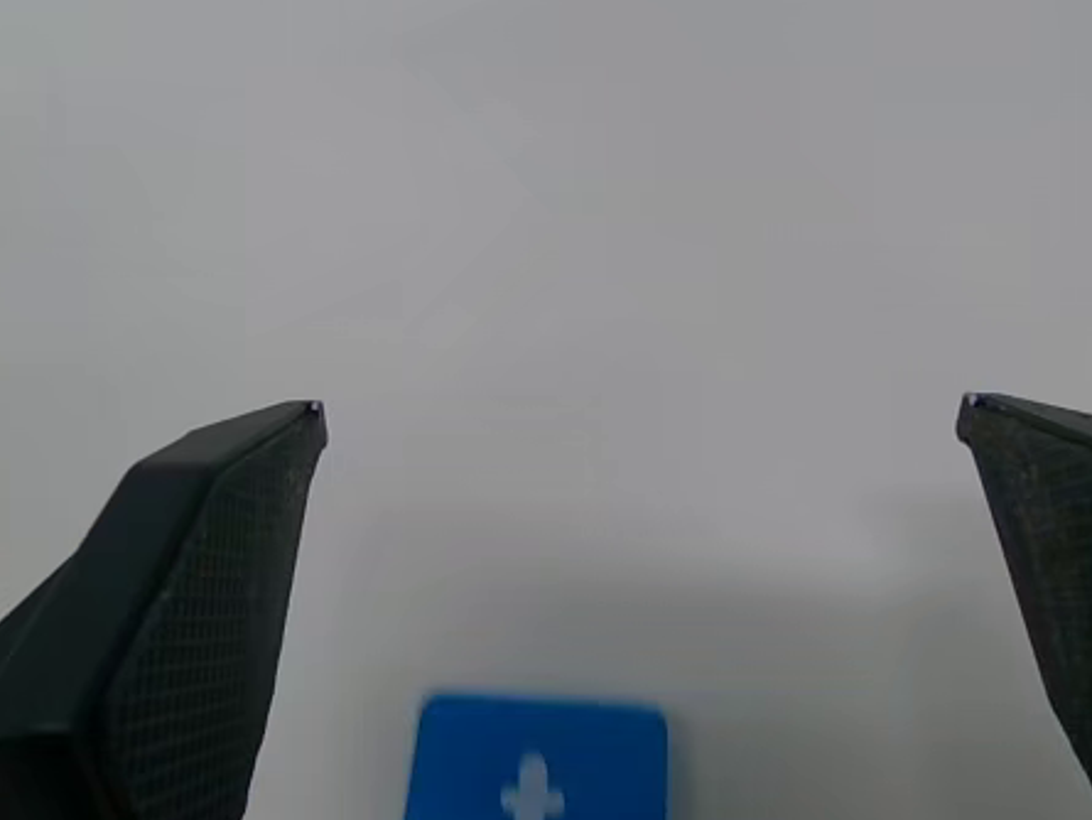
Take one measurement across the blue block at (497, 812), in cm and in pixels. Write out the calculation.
Real span: about 3.0 cm
Endpoints: (406, 812), (666, 812)
Span in the image = 666 - 406 = 260 px
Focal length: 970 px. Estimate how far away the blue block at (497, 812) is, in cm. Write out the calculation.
Depth = focal length * real span / span in the image = 970 * 3.0 / 260 = 11.2 cm
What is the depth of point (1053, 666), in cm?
8.5
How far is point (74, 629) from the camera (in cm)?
6.1
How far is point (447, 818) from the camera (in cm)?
11.1
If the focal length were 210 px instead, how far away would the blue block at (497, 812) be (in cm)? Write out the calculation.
Depth = focal length * real span / span in the image = 210 * 3.0 / 260 = 2.4 cm
